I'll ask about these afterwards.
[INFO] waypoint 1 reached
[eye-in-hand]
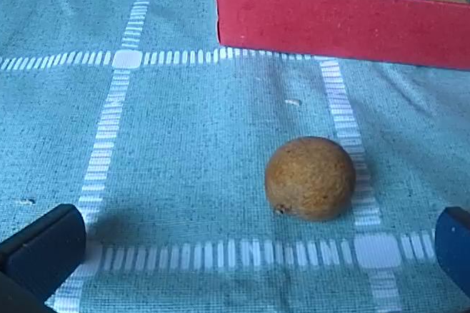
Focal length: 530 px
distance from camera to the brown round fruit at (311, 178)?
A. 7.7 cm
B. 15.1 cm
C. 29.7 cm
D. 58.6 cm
B.
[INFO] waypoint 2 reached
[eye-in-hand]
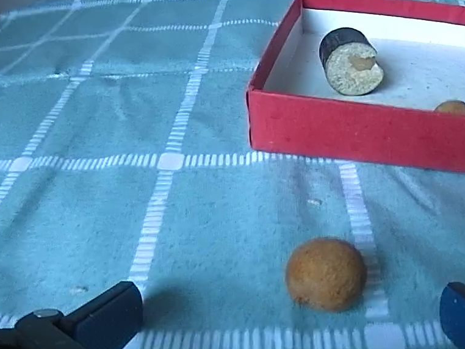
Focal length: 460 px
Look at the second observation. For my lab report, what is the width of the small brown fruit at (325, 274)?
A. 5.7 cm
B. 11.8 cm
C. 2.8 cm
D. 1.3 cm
C.
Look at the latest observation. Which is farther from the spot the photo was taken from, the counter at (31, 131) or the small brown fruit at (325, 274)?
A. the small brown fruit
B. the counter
B.
